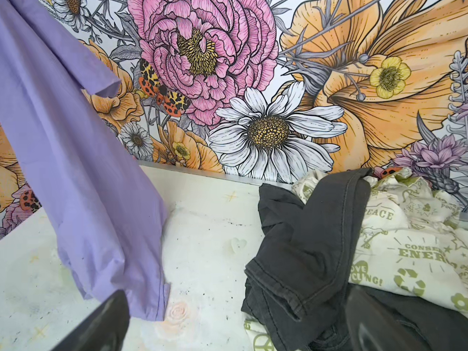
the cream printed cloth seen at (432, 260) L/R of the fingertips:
right
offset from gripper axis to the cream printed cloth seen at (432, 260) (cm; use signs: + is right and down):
[24, 14]
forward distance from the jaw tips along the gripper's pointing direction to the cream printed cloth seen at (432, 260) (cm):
15
